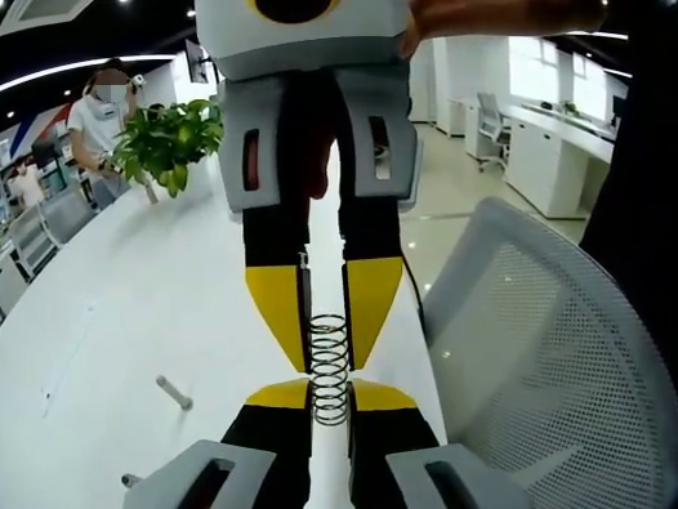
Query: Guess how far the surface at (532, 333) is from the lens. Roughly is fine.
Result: 0.20 metres.
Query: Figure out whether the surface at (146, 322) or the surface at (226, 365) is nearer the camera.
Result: The surface at (226, 365).
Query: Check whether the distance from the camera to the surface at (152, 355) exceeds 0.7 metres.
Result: No.
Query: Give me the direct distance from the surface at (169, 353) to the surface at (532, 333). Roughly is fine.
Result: 0.42 metres.
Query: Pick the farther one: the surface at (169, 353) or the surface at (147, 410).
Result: The surface at (169, 353).
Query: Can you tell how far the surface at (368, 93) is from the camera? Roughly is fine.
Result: 0.10 metres.
